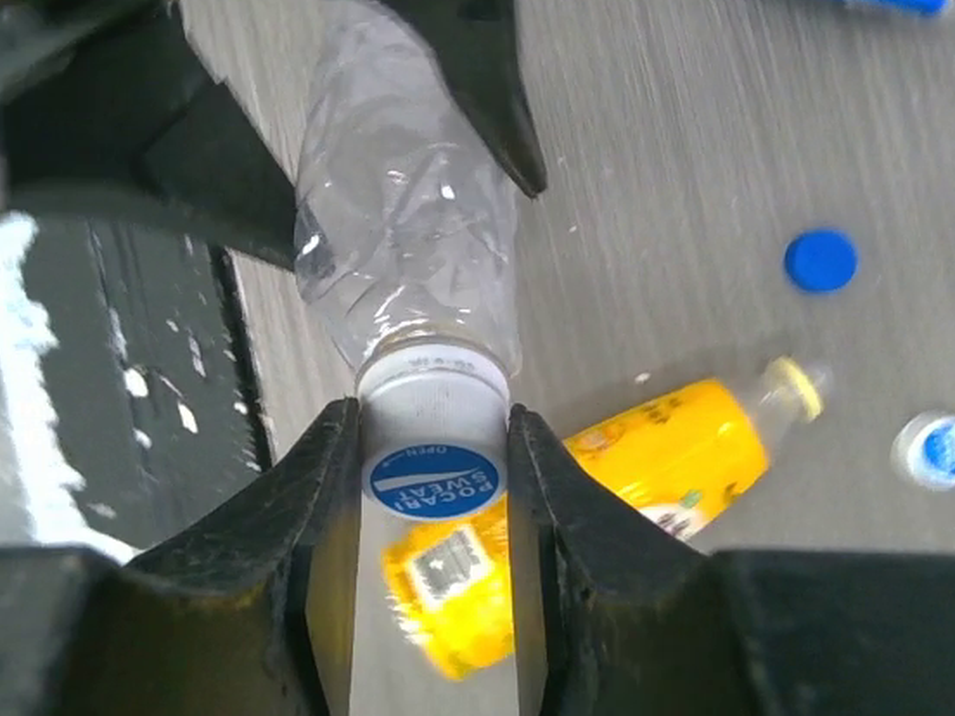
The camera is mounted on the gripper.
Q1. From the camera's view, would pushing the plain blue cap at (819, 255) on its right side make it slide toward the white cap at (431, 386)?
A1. Yes.

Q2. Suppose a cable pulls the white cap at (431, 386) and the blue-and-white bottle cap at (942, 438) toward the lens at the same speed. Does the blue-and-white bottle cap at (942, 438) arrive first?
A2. No.

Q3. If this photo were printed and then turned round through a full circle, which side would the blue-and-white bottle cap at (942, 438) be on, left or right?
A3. Right.

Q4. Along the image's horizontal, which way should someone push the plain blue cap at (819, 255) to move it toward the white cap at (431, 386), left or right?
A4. Left.

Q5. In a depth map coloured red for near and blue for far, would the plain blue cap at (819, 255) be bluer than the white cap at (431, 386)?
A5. Yes.

